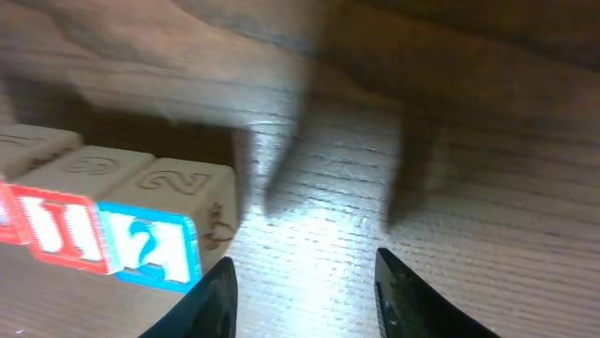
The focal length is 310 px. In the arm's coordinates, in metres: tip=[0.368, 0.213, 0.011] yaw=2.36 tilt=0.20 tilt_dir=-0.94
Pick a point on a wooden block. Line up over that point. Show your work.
Wooden block: at (34, 145)
Where the gripper would land: (307, 241)
Error right in the image: about -0.089 m
Error up in the image: about 0.037 m
Image right, in the arm's axes = (cos(yaw), sin(yaw)) = (cos(2.36), sin(2.36)) = (-0.710, 0.704)
Image up, in the arm's axes = (-sin(yaw), cos(yaw)) = (-0.704, -0.710)
Move = error right * image right + error up * image up = -0.089 * (-0.710, 0.704) + 0.037 * (-0.704, -0.710) = (0.037, -0.089) m
Target = tip + move = (0.368, 0.213) + (0.037, -0.089) = (0.405, 0.124) m
Length of the move = sqrt(0.037^2 + (-0.089)^2) = 0.096 m
Lined up before the move (within 0.02 m)? 0.096 >= 0.02, so no
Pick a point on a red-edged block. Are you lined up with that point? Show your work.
Red-edged block: at (59, 215)
Where the gripper would land: (307, 241)
Error right in the image: about -0.069 m
Error up in the image: about 0.022 m
Image right, in the arm's axes = (cos(yaw), sin(yaw)) = (cos(2.36), sin(2.36)) = (-0.710, 0.704)
Image up, in the arm's axes = (-sin(yaw), cos(yaw)) = (-0.704, -0.710)
Move = error right * image right + error up * image up = -0.069 * (-0.710, 0.704) + 0.022 * (-0.704, -0.710) = (0.034, -0.064) m
Target = tip + move = (0.368, 0.213) + (0.034, -0.064) = (0.402, 0.149) m
Length of the move = sqrt(0.034^2 + (-0.064)^2) = 0.072 m
Lined up (within 0.02 m)? 0.072 >= 0.02, so no
